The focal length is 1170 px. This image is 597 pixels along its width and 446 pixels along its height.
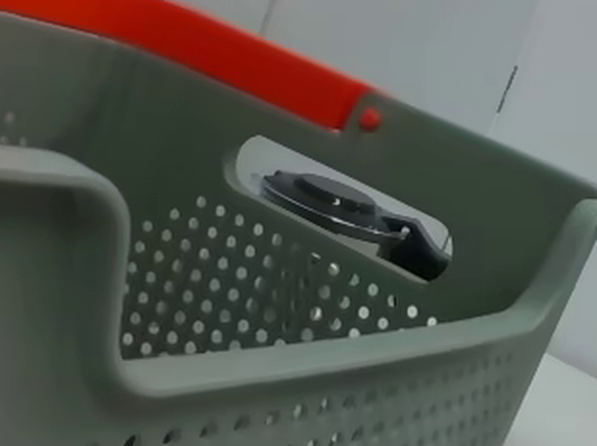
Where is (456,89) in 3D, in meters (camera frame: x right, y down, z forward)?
(0.122, -0.103, 0.904)

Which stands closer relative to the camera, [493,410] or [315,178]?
[493,410]

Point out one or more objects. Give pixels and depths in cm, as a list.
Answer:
- bin (6, 406): 18.4 cm

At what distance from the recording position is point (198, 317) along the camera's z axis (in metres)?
0.503

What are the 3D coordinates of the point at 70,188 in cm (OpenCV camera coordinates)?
(-3.1, -0.5, 16.6)

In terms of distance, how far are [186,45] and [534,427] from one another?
14.31 inches

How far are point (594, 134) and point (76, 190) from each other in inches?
31.71

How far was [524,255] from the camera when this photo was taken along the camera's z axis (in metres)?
0.422

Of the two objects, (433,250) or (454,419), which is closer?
(454,419)

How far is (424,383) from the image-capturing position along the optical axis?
0.299 meters

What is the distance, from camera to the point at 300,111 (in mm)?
483

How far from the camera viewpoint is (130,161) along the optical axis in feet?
1.678

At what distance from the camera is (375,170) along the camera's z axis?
1.524 feet

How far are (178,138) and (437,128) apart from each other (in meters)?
0.118

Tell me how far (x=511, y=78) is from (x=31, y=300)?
82.8 centimetres

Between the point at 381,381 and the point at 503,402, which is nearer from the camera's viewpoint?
the point at 381,381

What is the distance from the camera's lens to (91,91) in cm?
50.2

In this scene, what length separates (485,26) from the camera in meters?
0.901
